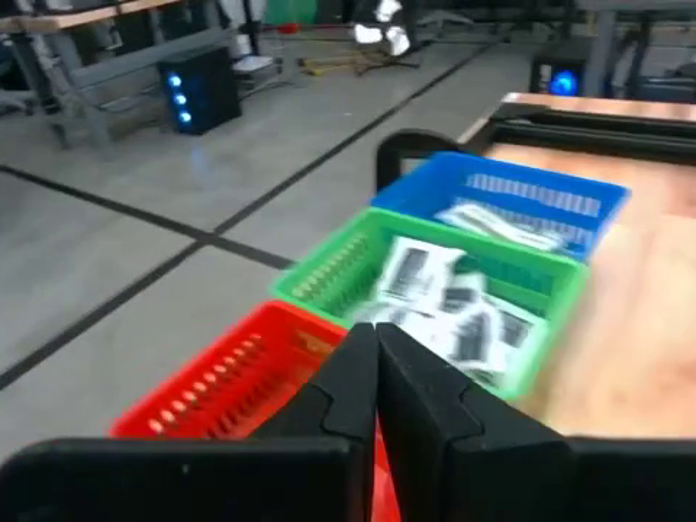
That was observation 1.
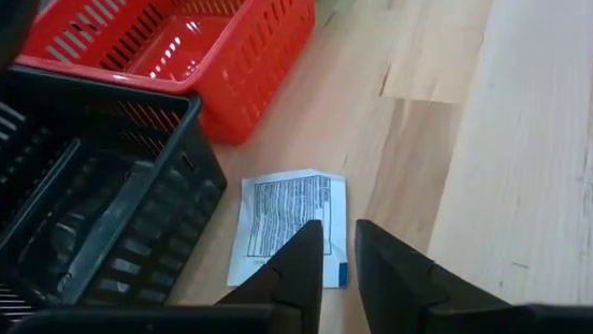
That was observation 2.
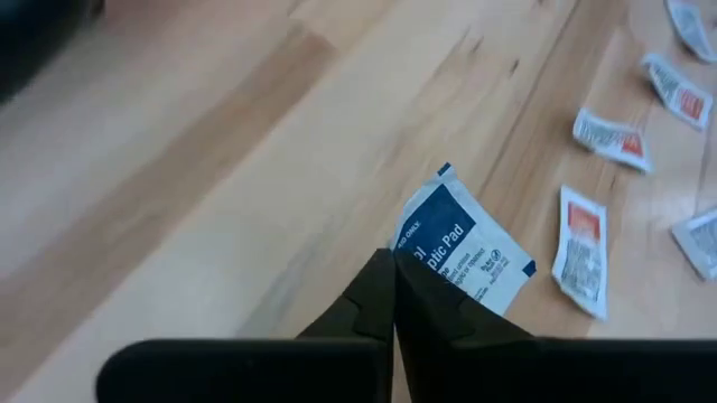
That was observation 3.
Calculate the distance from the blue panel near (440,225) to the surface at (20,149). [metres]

0.16 m

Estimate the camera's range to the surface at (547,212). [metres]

0.19 m

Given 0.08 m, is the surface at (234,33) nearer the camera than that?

no

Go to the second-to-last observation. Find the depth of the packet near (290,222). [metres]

0.15 m

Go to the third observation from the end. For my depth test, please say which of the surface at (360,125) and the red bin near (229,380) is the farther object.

the surface at (360,125)

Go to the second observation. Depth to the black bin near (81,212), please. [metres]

0.19 m

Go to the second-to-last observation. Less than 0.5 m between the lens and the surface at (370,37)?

yes

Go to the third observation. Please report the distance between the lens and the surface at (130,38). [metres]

0.17 m

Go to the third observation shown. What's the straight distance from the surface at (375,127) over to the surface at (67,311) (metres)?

0.14 m

